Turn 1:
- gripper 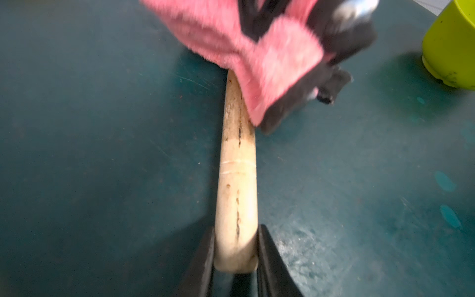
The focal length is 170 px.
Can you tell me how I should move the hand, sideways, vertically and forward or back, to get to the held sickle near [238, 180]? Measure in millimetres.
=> 1 millimeter to the right, then 32 millimeters up, then 9 millimeters forward
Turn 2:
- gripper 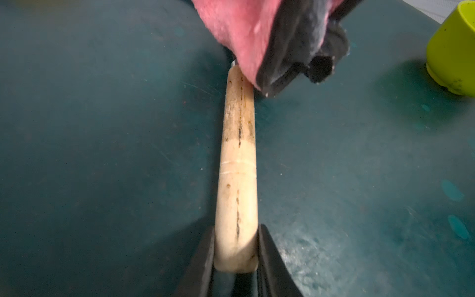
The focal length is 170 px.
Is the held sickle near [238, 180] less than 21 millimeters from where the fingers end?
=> no
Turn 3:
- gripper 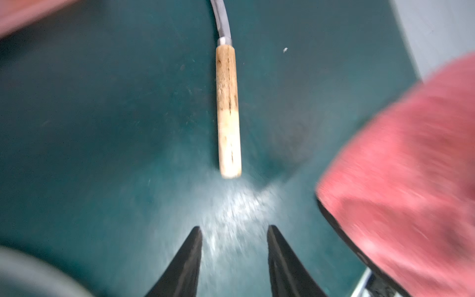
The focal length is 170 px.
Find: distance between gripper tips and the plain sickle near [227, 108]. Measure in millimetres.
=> 109 millimeters
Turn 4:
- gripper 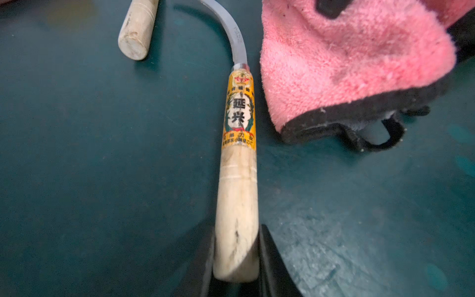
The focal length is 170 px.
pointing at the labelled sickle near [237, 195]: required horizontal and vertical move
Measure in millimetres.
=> 1 millimeter to the right, then 33 millimeters up
